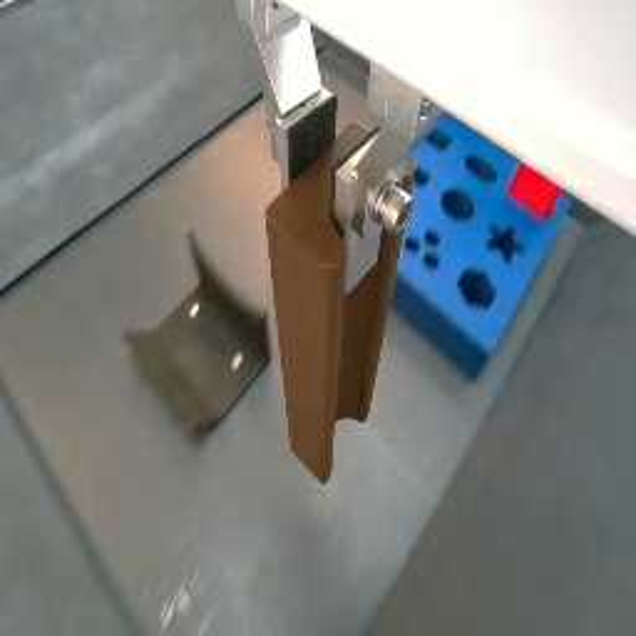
1. Estimate the camera's range to pixel x=324, y=614. (in meters)
0.34 m
2. What distance is pixel x=398, y=455 from the camera at, in meters?
0.40 m
3. Tell me how far into the scene pixel x=532, y=488 sits, measured from the camera. (in meters)
0.33 m
